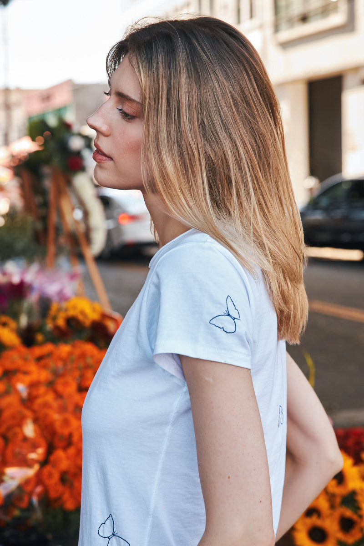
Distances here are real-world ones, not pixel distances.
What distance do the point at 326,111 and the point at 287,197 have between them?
49.9 feet

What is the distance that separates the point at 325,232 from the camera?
32.7 ft

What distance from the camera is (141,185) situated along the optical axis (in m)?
0.97

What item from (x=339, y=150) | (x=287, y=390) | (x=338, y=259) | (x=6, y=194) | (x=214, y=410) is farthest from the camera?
(x=339, y=150)

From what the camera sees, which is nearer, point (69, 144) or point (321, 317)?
point (69, 144)

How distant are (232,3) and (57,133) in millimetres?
2148

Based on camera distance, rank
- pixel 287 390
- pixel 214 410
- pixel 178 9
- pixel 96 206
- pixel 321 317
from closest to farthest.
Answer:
pixel 214 410
pixel 287 390
pixel 178 9
pixel 96 206
pixel 321 317

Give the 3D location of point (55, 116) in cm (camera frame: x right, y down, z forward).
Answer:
(-96, -118, 436)

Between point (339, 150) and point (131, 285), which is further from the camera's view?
point (339, 150)

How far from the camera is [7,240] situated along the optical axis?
13.2 ft

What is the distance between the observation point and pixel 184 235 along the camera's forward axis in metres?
0.85

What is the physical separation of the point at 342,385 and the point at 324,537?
7.84 feet

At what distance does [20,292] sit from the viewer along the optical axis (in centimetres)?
321

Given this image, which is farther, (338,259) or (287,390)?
(338,259)

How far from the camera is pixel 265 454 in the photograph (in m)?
0.76

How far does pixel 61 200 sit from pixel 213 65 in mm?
3499

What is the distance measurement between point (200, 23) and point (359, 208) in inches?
350

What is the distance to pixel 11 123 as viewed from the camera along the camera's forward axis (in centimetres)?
593

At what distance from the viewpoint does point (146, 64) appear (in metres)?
0.91

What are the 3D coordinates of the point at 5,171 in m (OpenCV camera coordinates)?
(-1.65, -0.95, 5.39)

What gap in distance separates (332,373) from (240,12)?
2669 millimetres

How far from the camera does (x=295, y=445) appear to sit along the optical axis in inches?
47.1

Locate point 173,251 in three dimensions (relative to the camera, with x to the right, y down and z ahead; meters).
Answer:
(-0.01, -0.03, 0.80)
